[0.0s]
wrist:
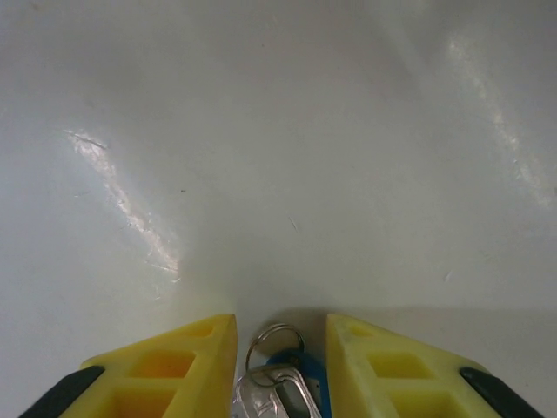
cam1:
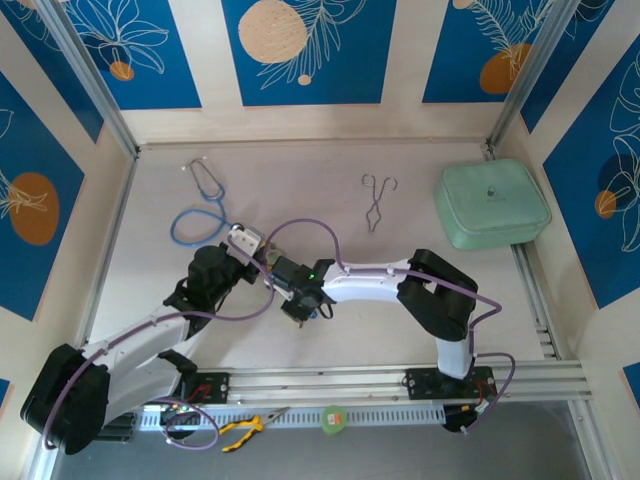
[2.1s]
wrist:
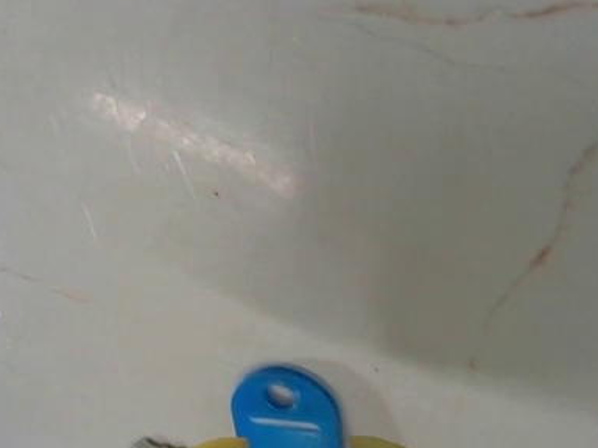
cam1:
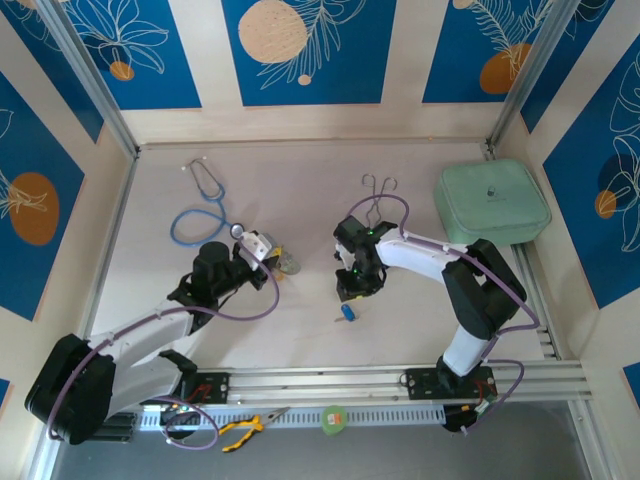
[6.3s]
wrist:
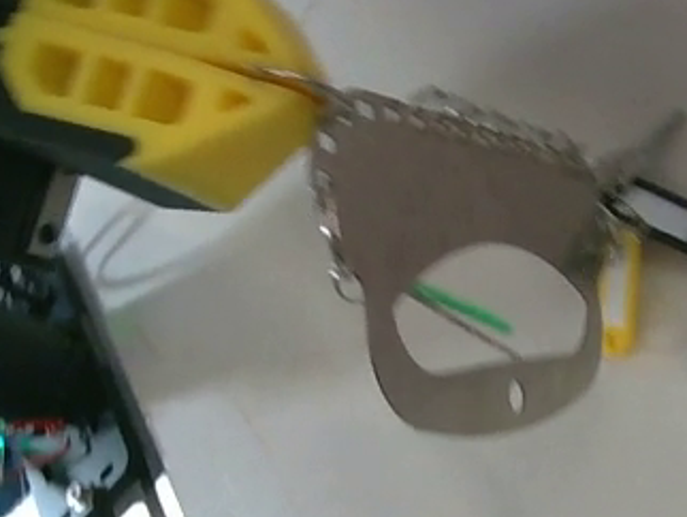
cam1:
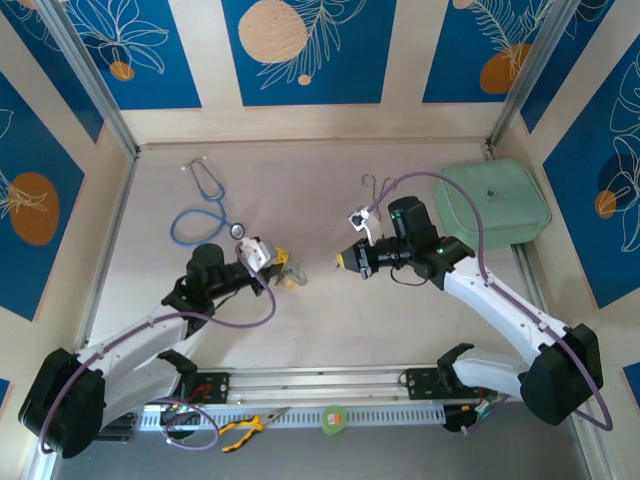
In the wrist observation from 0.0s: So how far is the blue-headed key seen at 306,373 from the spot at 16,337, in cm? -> roughly 8.4 centimeters
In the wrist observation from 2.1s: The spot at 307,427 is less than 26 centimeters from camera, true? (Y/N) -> Y
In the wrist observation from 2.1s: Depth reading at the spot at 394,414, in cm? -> roughly 11.2 centimeters
